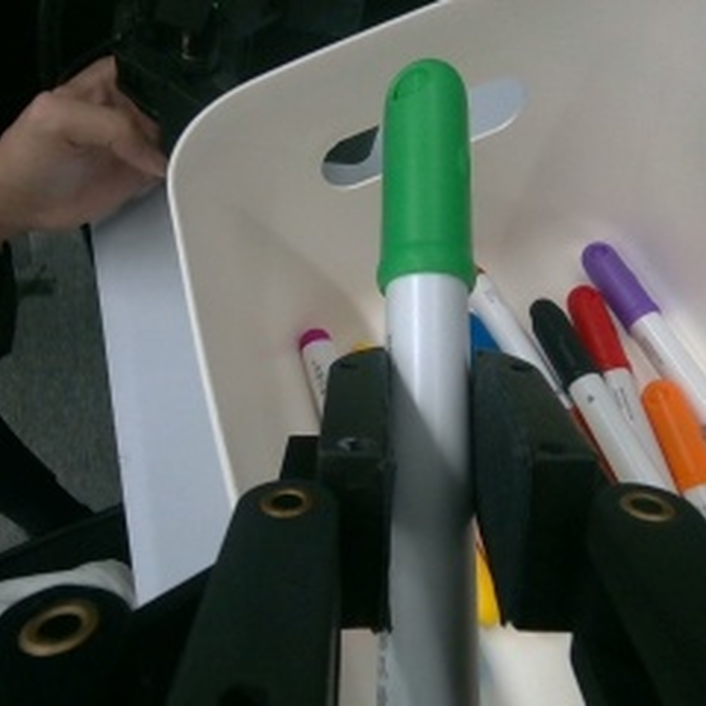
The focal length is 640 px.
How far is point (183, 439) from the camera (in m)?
0.321
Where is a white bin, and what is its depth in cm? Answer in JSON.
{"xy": [695, 136], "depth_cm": 23.2}
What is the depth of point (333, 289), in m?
0.299
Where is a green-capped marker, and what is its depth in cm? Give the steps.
Position in the image: (428, 222)
Endpoints: (383, 175), (468, 172)
Size in pixels = √((468 − 383)² + (175 − 172)²) = 85 px
True size ≈ 1.7 cm
Depth = focal length × true size / size in pixels = 640 × 1.7 / 85 = 12.8 cm
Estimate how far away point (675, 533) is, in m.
0.066
